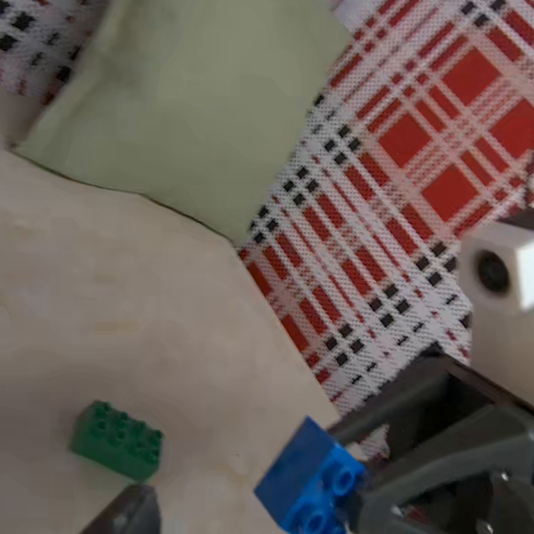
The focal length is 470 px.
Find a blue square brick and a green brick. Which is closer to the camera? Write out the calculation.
Blue square brick: pixel (305, 490), depth ≈ 15.6 cm
Green brick: pixel (115, 441), depth ≈ 33.9 cm
Compare the depths: 15.6 < 33.9
Closer to the camera: blue square brick
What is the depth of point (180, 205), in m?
0.684
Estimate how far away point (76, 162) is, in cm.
52.6
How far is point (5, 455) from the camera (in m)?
0.295
